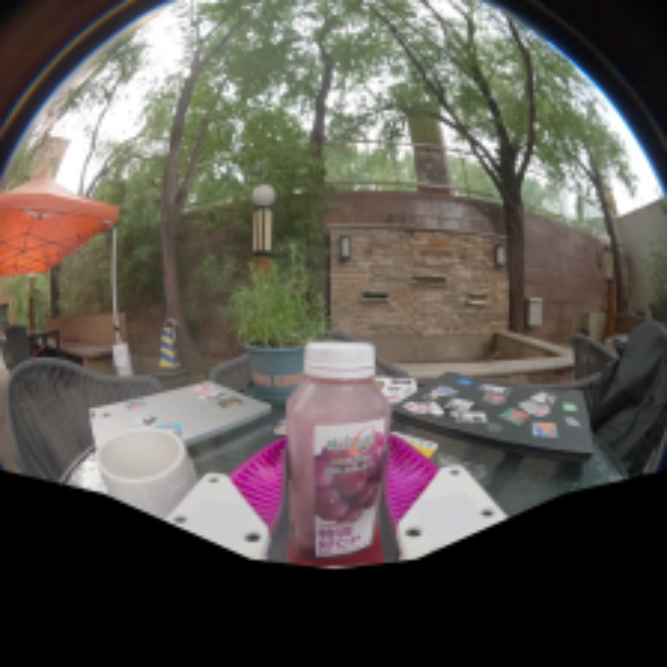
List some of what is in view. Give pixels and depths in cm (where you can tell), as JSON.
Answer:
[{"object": "potted plant", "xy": [275, 314], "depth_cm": 46.8}, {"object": "white cup", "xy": [144, 468]}, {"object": "plastic bottle", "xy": [334, 448]}, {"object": "table", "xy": [531, 474], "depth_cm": 20.5}, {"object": "orange umbrella", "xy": [46, 224]}, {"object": "flat grey sheet", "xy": [165, 412], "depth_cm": 36.2}]

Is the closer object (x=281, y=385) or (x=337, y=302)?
(x=281, y=385)

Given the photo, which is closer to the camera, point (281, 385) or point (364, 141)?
point (281, 385)

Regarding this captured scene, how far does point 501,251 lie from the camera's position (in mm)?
2746

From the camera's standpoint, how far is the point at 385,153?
258.6 centimetres

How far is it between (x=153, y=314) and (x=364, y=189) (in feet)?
10.047

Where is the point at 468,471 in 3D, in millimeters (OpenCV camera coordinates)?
(161, 168, 248)

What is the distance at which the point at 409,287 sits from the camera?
2817 mm

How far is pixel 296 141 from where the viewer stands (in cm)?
239.9

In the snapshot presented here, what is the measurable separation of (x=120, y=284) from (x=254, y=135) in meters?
2.671

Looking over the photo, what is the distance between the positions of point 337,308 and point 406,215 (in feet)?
4.431

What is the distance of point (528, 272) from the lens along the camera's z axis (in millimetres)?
2794

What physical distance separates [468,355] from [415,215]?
6.002 feet

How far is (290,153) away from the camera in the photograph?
241.5 centimetres

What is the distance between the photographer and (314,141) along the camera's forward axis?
2438mm

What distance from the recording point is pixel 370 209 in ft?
8.954

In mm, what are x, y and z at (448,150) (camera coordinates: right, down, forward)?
(1497, -2403, 2555)
